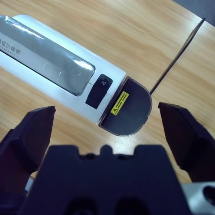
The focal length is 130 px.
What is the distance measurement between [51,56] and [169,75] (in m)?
0.347

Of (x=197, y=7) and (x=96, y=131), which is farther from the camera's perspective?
(x=197, y=7)

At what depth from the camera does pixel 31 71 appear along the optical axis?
0.648 ft

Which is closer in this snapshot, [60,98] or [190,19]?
[60,98]

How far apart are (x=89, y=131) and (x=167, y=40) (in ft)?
1.194

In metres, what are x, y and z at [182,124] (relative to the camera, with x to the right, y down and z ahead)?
(0.048, 0.011, 0.085)

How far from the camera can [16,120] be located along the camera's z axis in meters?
0.411

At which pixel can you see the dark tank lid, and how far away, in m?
(129, 107), 0.241 m

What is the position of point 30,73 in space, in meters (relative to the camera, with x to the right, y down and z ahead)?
(-0.116, -0.051, 0.201)

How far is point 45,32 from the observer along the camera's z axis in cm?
20.3

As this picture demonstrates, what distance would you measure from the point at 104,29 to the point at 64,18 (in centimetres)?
12.6

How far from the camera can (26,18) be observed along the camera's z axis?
0.686 ft

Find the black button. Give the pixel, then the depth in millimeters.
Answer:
[98, 89], 189 millimeters

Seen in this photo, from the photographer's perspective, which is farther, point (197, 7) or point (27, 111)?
point (197, 7)

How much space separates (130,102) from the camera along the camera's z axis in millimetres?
241

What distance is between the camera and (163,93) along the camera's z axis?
40.9 cm

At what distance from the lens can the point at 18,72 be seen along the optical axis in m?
0.208

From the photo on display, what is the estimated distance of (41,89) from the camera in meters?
0.215

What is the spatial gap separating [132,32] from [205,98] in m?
0.298
